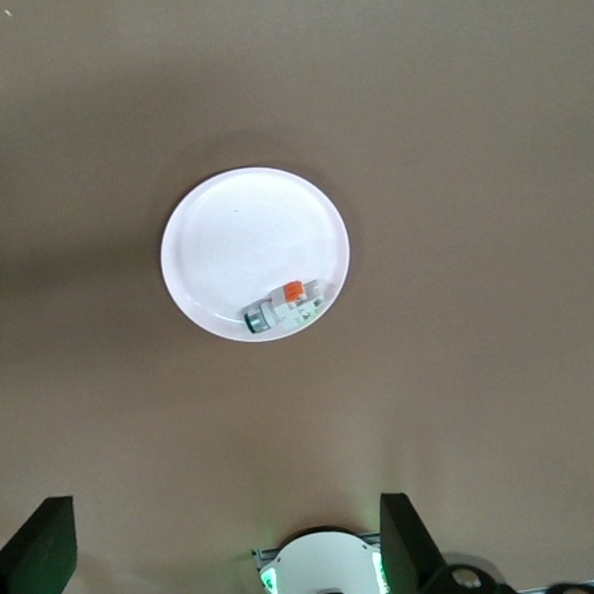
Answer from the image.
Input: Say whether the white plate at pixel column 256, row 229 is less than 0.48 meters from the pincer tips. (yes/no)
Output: Yes.
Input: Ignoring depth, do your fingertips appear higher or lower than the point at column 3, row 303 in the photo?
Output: Lower.
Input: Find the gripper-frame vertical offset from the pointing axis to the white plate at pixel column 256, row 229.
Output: Up: 0.103 meters.
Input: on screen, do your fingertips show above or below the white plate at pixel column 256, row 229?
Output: Below.
